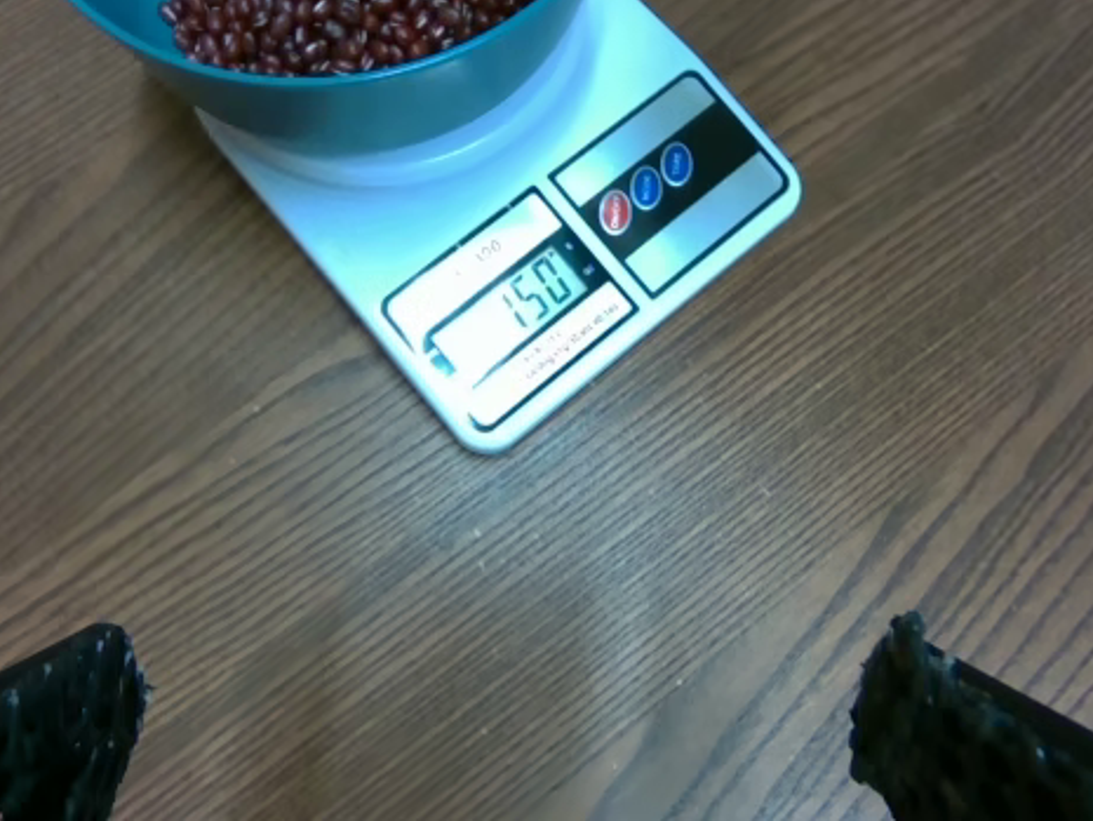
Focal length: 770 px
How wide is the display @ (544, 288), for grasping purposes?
Roughly 2.0cm.
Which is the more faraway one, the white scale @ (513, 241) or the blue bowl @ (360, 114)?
The white scale.
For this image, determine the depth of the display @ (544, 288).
Roughly 25.6cm.
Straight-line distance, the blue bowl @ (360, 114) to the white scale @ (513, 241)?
Roughly 7.5cm.
